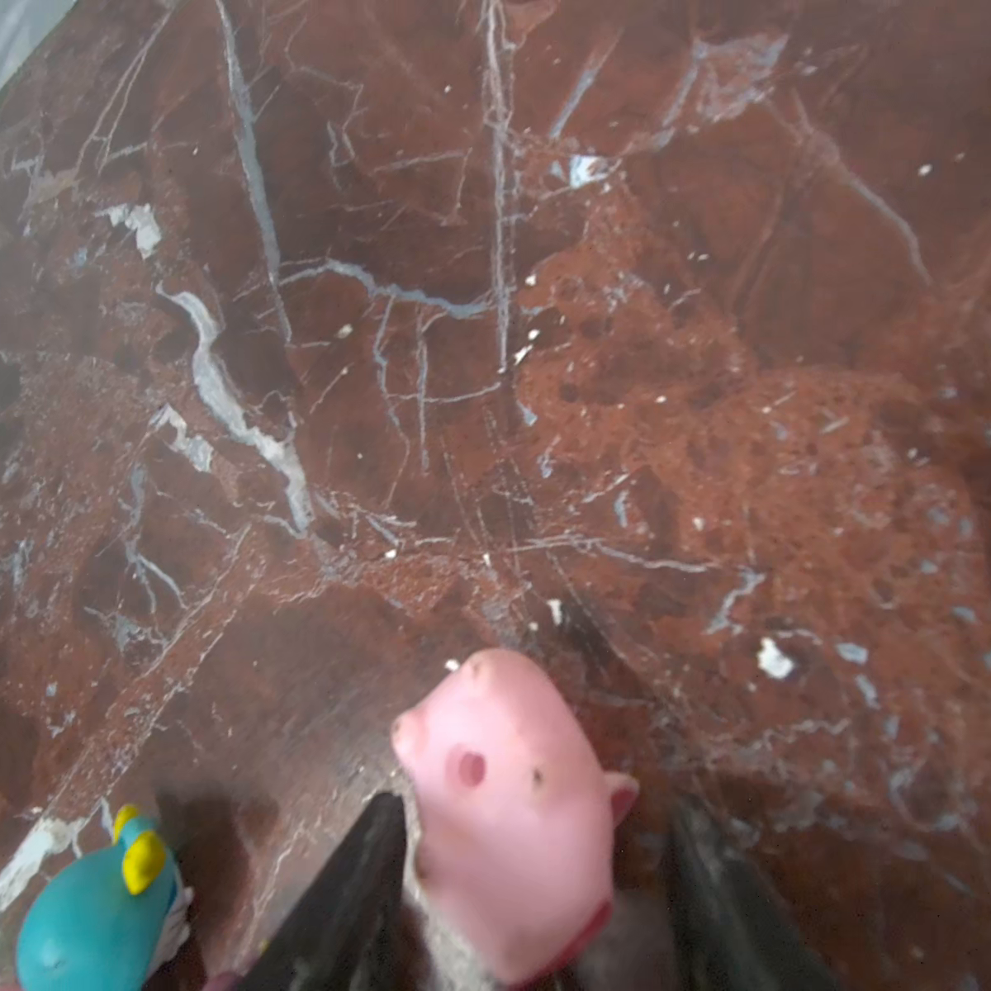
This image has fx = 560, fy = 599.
To swap the places of the teal figurine at 104,931 and the pink pig at 523,807, which way in the image must the teal figurine at 104,931 move, left or right?
right
If the teal figurine at 104,931 is struck on the side facing away from the pink pig at 523,807, which way does it get knocked from the camera's view, right or left?
right
